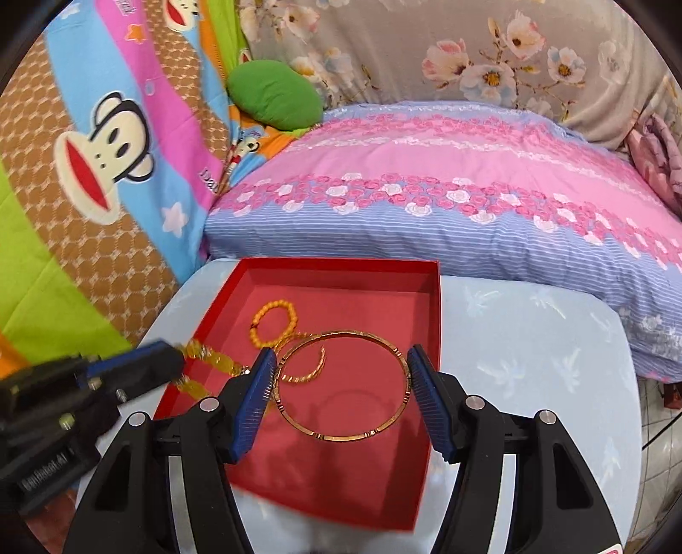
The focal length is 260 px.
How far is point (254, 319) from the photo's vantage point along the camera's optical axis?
0.987 feet

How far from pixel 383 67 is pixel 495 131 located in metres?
0.48

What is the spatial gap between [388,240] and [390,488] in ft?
0.93

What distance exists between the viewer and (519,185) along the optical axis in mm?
359

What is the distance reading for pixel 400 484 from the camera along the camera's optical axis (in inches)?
6.32

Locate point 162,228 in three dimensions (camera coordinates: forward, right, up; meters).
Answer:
(0.351, -0.293, 0.095)

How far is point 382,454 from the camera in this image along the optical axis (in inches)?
7.18

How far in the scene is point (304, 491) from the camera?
16.8 centimetres

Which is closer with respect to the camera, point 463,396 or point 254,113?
point 463,396

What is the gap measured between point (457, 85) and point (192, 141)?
0.89m

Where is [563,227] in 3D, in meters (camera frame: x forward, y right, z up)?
(0.272, 0.318, 0.085)

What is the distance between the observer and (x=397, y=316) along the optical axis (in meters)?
0.28

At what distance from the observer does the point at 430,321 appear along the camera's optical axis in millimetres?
259

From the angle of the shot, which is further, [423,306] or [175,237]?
[175,237]

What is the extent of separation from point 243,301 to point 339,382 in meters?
0.17

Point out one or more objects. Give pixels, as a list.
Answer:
- grey flowered cloth (426, 51)
- cartoon monkey blanket (106, 139)
- thin gold bangle (343, 383)

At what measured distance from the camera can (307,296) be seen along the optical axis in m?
0.32

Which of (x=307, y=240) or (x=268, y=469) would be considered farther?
(x=307, y=240)
